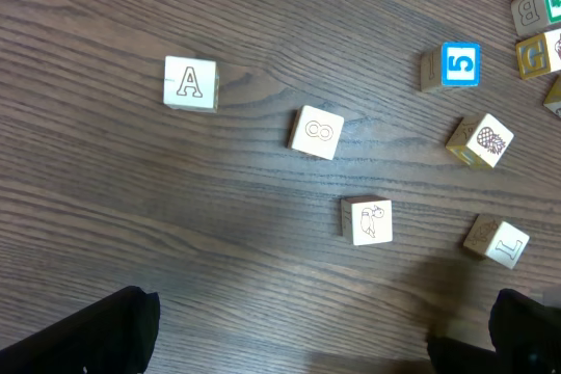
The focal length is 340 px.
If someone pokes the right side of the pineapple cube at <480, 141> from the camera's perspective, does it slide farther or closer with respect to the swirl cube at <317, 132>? closer
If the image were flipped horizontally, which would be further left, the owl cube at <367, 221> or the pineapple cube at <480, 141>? the pineapple cube
